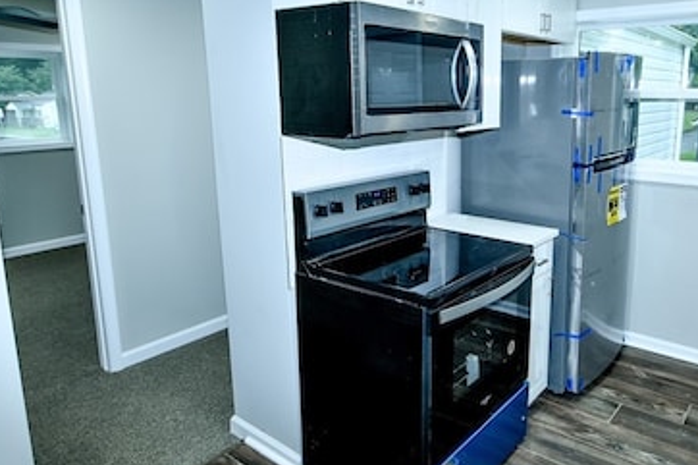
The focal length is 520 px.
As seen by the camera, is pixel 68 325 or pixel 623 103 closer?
pixel 623 103

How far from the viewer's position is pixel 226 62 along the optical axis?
6.98 feet

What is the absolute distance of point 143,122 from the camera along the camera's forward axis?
10.7 ft

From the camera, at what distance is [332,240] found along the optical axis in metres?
2.13

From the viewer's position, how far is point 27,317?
428cm

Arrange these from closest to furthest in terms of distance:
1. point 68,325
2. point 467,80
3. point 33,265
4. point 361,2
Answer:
point 361,2 → point 467,80 → point 68,325 → point 33,265

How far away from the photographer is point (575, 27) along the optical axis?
289cm

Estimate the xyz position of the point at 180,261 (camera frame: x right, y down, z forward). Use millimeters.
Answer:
(-1035, 163, 3563)

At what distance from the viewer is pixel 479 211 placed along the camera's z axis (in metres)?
2.80

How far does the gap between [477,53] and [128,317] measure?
257 centimetres

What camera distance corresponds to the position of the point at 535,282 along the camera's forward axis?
235 cm

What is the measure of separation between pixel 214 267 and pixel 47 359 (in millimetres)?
1064

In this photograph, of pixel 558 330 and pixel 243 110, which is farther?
pixel 558 330

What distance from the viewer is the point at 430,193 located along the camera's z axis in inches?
104

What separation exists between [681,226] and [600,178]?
81 centimetres

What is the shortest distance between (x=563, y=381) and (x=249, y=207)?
184cm

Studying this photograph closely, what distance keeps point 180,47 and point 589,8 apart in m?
2.54

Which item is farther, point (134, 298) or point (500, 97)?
point (134, 298)

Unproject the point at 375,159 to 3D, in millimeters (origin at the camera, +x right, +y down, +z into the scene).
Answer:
(131, -340, 2343)

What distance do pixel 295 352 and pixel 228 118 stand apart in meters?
0.99

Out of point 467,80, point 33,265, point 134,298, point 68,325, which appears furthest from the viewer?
point 33,265

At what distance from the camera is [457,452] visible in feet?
6.48

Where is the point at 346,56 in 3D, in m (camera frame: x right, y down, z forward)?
(0.00, -0.57, 1.64)
